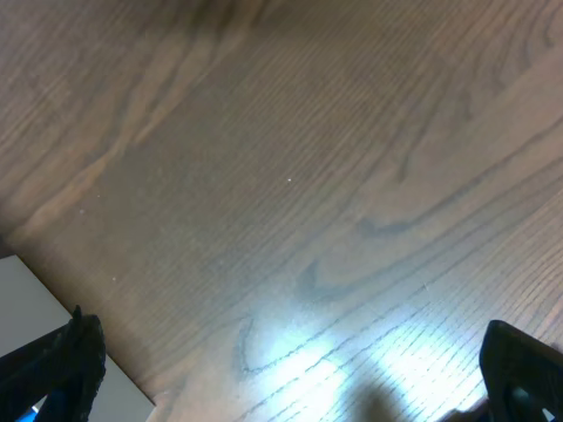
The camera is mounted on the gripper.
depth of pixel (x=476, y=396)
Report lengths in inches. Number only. 13.4
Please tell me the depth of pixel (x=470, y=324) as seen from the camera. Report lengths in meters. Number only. 0.333
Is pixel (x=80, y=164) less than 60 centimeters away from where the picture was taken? Yes
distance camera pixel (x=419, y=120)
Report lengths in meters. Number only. 0.319
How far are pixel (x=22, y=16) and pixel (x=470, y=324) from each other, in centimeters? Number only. 47.4
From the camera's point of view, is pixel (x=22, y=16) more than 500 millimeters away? No
